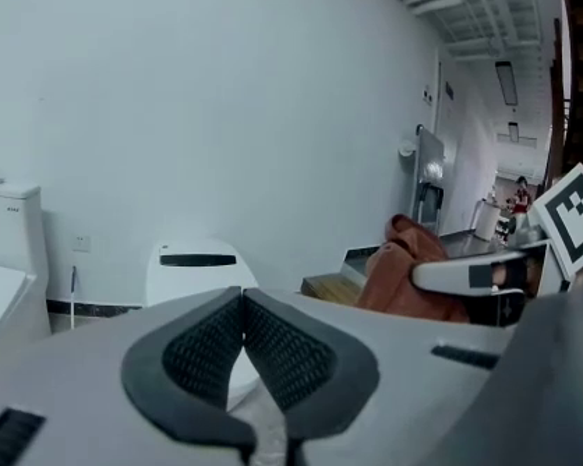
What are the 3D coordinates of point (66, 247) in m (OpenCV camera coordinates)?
(-0.952, 0.121, 0.603)

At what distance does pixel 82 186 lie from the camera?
0.56m

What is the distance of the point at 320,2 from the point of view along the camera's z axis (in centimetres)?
77.9

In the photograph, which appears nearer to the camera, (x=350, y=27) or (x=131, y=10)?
(x=131, y=10)

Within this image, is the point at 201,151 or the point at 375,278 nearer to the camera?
the point at 375,278

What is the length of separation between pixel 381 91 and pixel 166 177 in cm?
149.5

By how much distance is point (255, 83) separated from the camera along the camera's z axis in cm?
79.7

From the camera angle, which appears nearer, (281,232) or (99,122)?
(99,122)

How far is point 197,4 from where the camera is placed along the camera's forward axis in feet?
1.64

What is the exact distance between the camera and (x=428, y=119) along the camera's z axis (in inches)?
68.52

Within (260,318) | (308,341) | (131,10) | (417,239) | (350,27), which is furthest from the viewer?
(350,27)

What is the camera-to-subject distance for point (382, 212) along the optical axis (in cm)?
172.2

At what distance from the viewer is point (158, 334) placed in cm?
6.4

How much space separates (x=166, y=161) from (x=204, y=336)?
867 mm

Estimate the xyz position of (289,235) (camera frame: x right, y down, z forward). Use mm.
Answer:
(-11, 13, 1244)

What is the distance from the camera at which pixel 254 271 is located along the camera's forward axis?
3.962 ft

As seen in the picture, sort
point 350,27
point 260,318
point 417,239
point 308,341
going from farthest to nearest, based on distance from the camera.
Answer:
point 350,27 > point 417,239 > point 260,318 > point 308,341

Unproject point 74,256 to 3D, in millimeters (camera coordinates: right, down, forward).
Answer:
(-930, 157, 637)

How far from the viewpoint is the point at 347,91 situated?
3.619 ft

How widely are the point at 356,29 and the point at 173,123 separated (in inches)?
50.88

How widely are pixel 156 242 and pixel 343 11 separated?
170.9 cm

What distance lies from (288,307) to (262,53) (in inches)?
42.80

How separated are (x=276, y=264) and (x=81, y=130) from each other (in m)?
1.20
